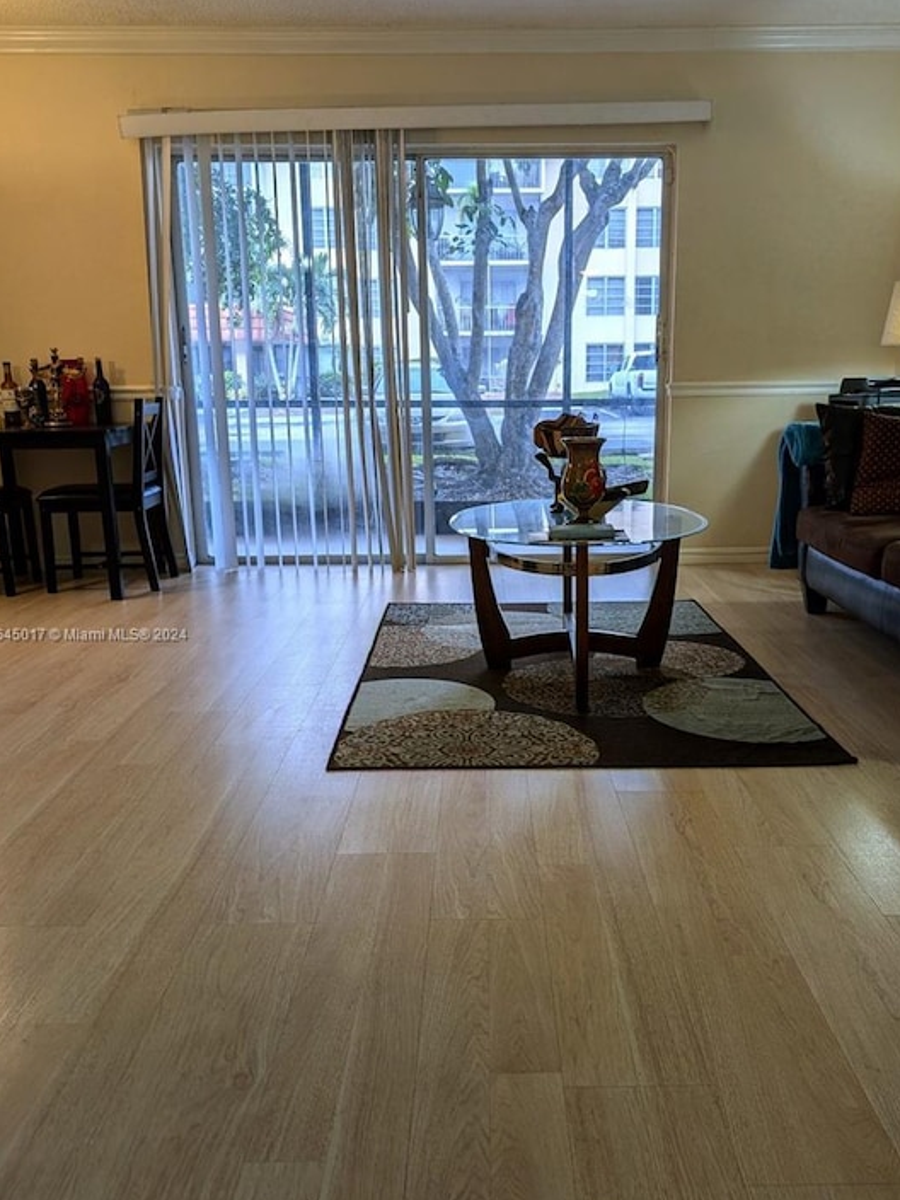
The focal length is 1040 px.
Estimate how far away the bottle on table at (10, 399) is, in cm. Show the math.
Edge pixels: (7, 360), (13, 429)
Physical size ≈ 34.2 cm
Size in the image = √((13 − 7)² + (429 − 360)²) = 69 px
Distance = focal length × physical size ÷ size in the image = 1040 × 34.2 ÷ 69 = 515.5 cm
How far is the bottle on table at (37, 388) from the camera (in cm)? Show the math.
Edge pixels: (36, 358), (36, 425)
Physical size ≈ 33.3 cm
Size in the image = 425 − 358 = 67 px
Distance = focal length × physical size ÷ size in the image = 1040 × 33.3 ÷ 67 = 516.9 cm
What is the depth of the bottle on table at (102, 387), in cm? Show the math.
Edge pixels: (98, 358), (104, 425)
Physical size ≈ 34.3 cm
Size in the image = √((104 − 98)² + (425 − 358)²) = 67 px
Distance = focal length × physical size ÷ size in the image = 1040 × 34.3 ÷ 67 = 532.4 cm
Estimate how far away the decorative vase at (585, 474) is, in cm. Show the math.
Edge pixels: (583, 435), (583, 523)
Physical size ≈ 28.0 cm
Size in the image = 523 − 435 = 88 px
Distance = focal length × physical size ÷ size in the image = 1040 × 28.0 ÷ 88 = 330.9 cm
